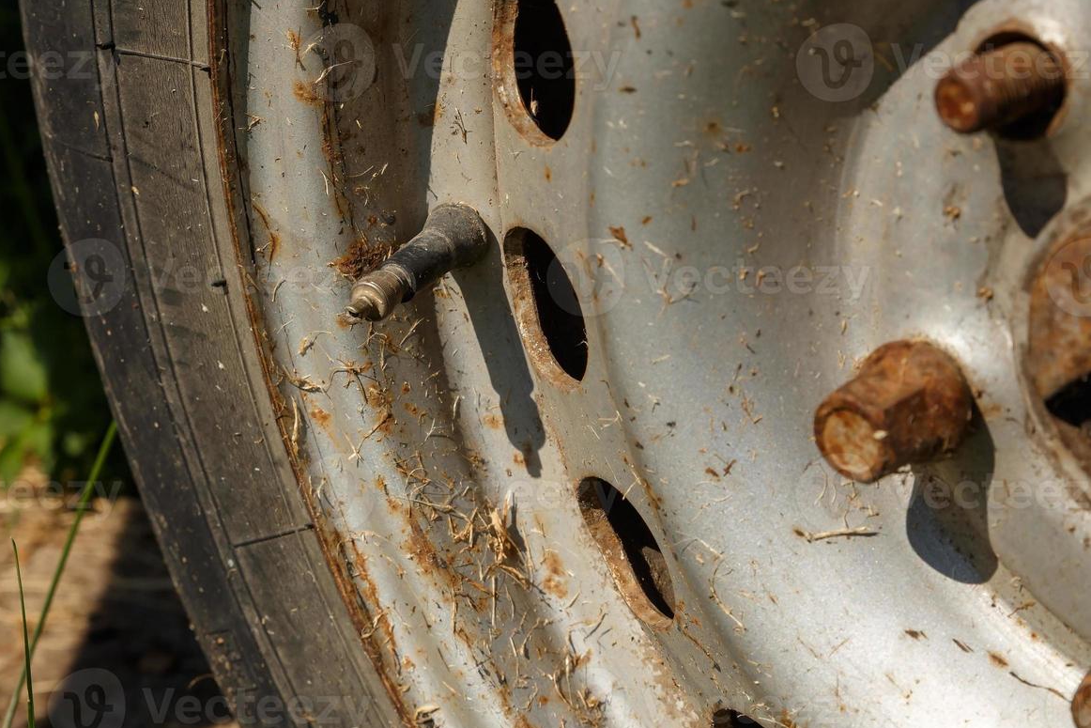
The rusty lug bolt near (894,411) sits 30.8 centimetres from the camera.
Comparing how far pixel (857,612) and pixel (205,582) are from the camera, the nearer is pixel (857,612).
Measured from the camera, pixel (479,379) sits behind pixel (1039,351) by 8.7 centimetres.
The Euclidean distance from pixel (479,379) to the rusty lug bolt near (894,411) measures 10.0 centimetres.
